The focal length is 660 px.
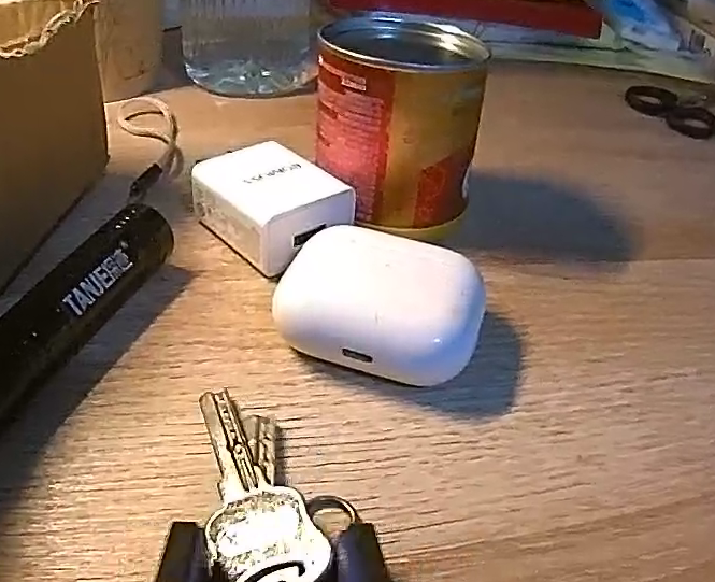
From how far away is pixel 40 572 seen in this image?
0.115 metres

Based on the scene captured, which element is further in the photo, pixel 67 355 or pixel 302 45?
pixel 302 45

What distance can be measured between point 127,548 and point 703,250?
0.755ft

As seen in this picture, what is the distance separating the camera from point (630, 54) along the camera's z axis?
1.344 ft

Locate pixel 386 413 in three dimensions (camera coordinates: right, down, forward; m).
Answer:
(0.007, 0.030, 0.160)

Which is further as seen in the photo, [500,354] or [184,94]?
[184,94]

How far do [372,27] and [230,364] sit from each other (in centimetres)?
12.2

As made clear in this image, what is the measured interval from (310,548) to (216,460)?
0.035 metres

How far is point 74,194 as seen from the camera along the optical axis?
8.40 inches

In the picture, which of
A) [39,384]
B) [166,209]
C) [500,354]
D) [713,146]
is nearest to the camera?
[39,384]

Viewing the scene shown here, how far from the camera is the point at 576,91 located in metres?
0.359

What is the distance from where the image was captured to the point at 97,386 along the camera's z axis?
157 mm

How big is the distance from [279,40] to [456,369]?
20.6cm

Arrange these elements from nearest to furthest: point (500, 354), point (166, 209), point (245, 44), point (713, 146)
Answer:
point (500, 354)
point (166, 209)
point (245, 44)
point (713, 146)

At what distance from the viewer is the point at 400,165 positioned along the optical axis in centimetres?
20.2

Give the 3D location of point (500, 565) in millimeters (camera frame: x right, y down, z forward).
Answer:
(32, 57, 129)

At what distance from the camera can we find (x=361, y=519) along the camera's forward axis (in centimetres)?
13.6

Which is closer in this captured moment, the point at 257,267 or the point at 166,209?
the point at 257,267

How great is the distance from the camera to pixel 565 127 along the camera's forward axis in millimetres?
314

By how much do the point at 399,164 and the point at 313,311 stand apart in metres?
0.064

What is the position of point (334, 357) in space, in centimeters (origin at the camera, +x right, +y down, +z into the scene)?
(-0.6, 1.6, 16.4)

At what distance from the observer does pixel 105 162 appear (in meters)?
0.235

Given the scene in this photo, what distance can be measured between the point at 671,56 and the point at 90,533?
1.530 ft
